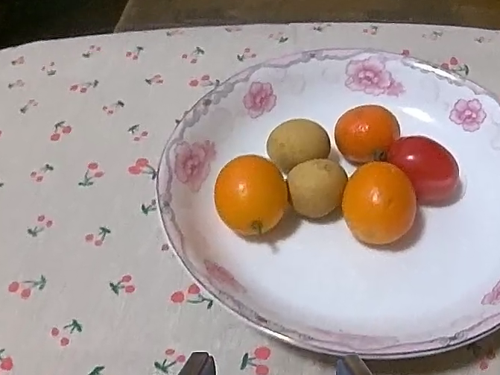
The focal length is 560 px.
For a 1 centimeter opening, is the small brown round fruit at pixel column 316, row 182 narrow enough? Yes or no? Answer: No
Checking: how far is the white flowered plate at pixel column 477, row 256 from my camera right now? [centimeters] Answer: 25.1 centimeters
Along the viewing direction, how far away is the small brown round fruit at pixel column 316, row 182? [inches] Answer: 9.9 inches
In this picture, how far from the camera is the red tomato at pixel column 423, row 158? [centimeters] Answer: 25.7 centimeters
